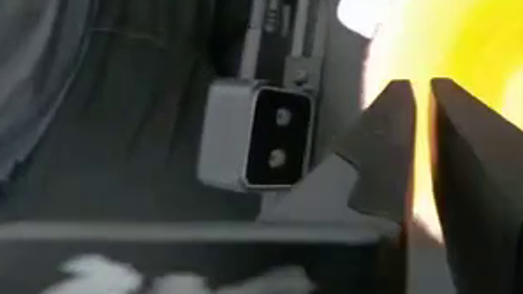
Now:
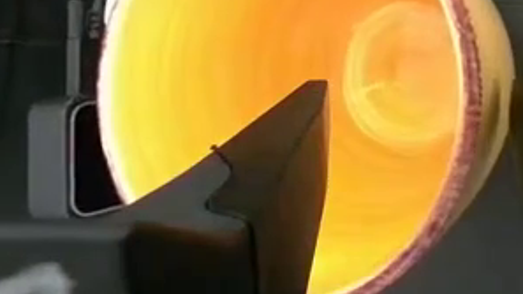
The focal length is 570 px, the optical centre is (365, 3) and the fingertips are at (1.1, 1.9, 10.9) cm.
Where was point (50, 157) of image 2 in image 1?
[230, 134]
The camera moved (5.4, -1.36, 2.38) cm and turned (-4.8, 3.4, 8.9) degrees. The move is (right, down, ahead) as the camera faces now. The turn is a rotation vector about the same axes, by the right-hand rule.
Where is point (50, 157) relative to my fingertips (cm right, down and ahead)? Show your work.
Match in image 1: (230, 134)
Lens distortion: small
With the camera's turn undone = (230, 134) rotated by (4.8, -3.4, -8.9) degrees = (215, 108)
Shift in x = 215 - 50 = 165 px
Pixels from centre = 215 - 365 = -150 px
Depth = (focal length * move right - pixels from centre * move ahead) / shift = (570 * 5.4 - (-150) * 2.38) / 165 = (3078 - (-357)) / 165 = 3435 / 165 = 20.8 cm
Right of the camera = (x - centre x) * depth / focal length = (50 - 365) * 20.8 / 570 = -11.5 cm
Down from the camera = (y - centre y) * depth / focal length = (157 - 3) * 20.8 / 570 = 5.6 cm
From the fingertips = (right, down, depth) - fingertips = (-11.5, 5.6, 20.8) - (1.1, 1.9, 10.9) = (-12.6, 3.7, 9.9) cm
Between the fingers? no
